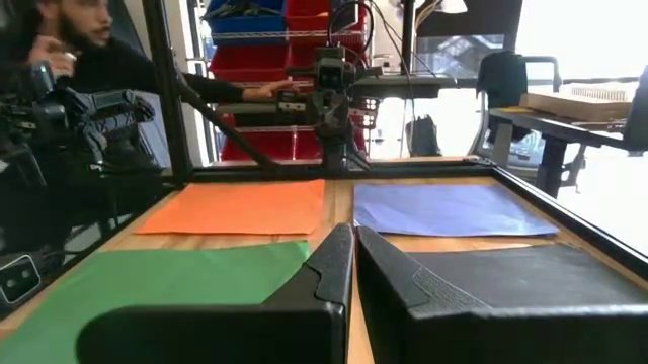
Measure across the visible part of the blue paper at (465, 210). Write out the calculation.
Actual span ≈ 29.7 cm
Opposite edges: (354, 210), (529, 210)
Span in pixels = 529 - 354 = 175 px
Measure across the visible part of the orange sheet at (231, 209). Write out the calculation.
Actual span ≈ 30.7 cm
Opposite edges: (157, 212), (322, 206)
Span in pixels = √((322 - 157)² + (212 - 206)²) = 165 px
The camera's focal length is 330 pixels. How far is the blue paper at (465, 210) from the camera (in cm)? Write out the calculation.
Depth = focal length · actual span / span in pixels = 330 · 29.7 / 175 = 56.0 cm
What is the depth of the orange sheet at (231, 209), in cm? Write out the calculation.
Depth = focal length · actual span / span in pixels = 330 · 30.7 / 165 = 61.4 cm
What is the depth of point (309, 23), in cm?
214.4
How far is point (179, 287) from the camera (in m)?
0.385
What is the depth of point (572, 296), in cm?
34.9
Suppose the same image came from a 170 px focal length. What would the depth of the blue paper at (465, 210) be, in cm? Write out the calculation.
Depth = focal length · actual span / span in pixels = 170 · 29.7 / 175 = 28.9 cm
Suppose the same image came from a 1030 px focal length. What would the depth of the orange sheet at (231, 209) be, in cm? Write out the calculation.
Depth = focal length · actual span / span in pixels = 1030 · 30.7 / 165 = 191.6 cm
